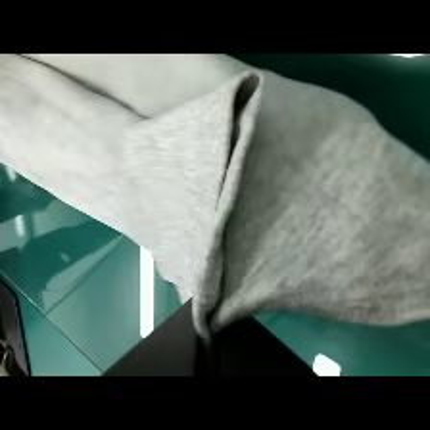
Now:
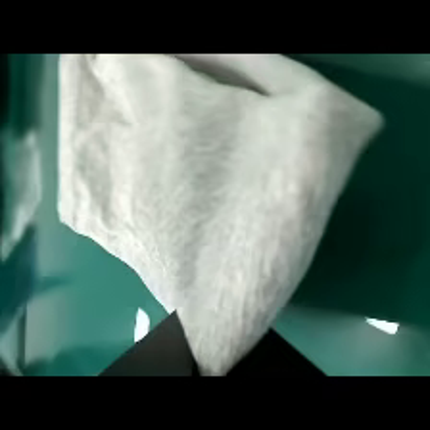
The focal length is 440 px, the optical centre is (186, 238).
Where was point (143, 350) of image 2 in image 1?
on the gripper
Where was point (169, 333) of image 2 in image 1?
on the gripper
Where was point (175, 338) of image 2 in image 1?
on the gripper
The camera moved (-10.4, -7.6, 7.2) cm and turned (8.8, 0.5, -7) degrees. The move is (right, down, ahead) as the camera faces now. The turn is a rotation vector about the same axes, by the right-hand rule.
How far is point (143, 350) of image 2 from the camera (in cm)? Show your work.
Match in image 1: it moves with the camera, so can't triangulate
Depth by eye ≈ 11.7 cm
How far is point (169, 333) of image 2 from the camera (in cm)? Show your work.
Match in image 1: it moves with the camera, so can't triangulate
Depth by eye ≈ 12.7 cm
